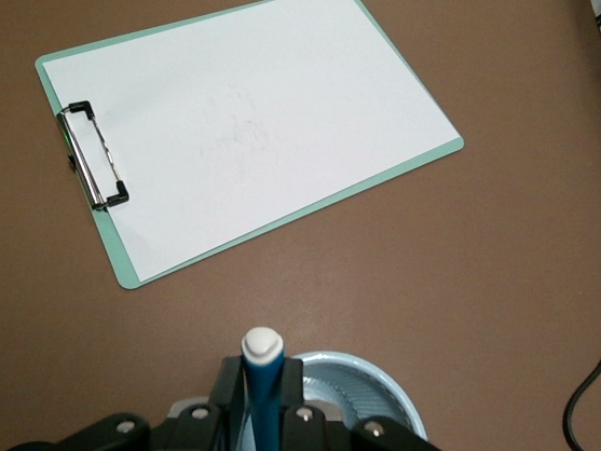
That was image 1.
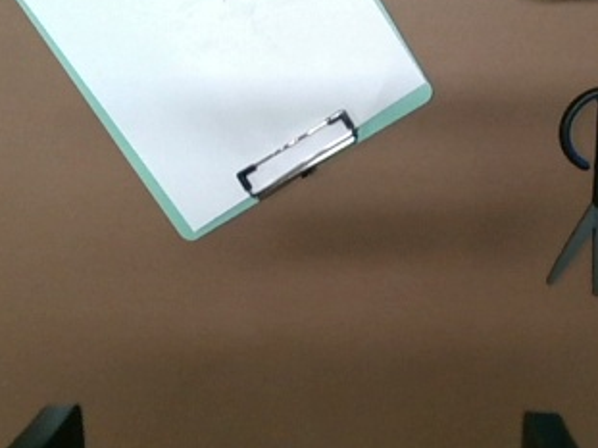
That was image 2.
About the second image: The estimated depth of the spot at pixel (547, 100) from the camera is 0.533 m.
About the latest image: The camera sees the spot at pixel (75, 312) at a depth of 0.617 m.
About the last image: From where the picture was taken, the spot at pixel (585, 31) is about 0.514 m away.
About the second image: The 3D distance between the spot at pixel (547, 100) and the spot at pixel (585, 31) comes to 0.057 m.
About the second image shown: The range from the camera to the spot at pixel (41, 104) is 0.564 m.
